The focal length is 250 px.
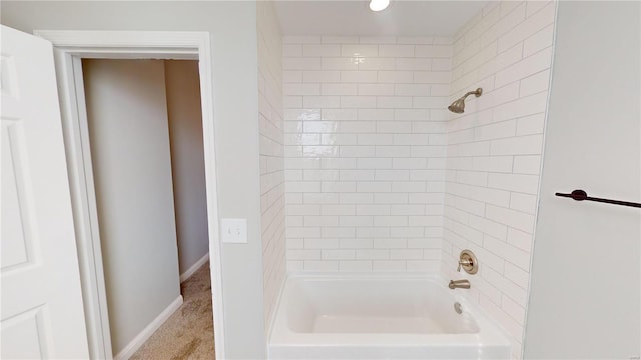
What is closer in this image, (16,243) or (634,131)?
(634,131)

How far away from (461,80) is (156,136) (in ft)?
7.85

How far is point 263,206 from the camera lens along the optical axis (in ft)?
4.07

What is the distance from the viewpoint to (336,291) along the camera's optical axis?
6.57ft

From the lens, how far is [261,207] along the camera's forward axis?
47.2 inches

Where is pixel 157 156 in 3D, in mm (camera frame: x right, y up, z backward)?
(-1366, 198, -2084)

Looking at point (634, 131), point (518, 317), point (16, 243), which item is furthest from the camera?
point (518, 317)

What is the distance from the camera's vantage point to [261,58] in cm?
120

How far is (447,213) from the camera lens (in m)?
1.91

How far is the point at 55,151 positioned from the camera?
115cm

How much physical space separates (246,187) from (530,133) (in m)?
1.36

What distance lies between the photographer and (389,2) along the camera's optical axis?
1.36m

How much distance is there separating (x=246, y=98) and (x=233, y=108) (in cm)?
8

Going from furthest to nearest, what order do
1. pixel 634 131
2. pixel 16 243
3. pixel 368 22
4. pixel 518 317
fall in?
pixel 368 22 > pixel 518 317 > pixel 16 243 > pixel 634 131

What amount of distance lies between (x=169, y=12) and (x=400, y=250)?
207cm

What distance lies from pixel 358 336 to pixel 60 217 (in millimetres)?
1576

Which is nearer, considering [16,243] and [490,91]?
[16,243]

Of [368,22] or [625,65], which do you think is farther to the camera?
[368,22]

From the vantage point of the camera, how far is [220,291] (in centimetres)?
121

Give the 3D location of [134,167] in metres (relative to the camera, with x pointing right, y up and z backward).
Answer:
(-1.38, 0.09, -1.84)

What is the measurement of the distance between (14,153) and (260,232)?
1055 mm

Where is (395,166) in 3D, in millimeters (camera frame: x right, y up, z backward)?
(579, 105, -1926)

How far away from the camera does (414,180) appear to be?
1.94 meters
